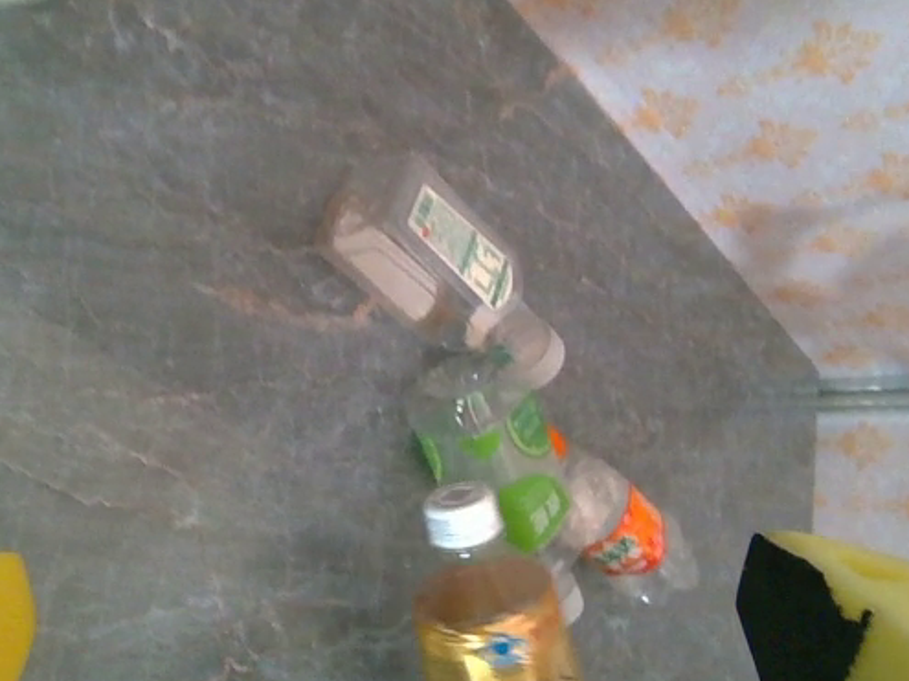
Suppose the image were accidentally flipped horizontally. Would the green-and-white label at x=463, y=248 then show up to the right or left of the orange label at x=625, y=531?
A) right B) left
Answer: A
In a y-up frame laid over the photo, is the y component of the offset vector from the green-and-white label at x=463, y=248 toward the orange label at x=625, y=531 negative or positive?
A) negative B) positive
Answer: A
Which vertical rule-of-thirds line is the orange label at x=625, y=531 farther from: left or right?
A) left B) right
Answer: A
